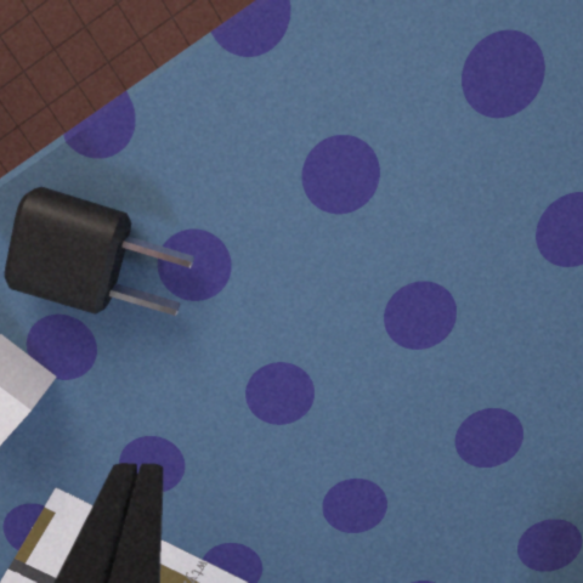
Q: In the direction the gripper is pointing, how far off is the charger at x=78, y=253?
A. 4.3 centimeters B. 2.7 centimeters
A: B
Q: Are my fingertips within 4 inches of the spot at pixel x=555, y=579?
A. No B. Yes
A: A
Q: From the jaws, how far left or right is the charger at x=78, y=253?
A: Left 1.6 centimeters.
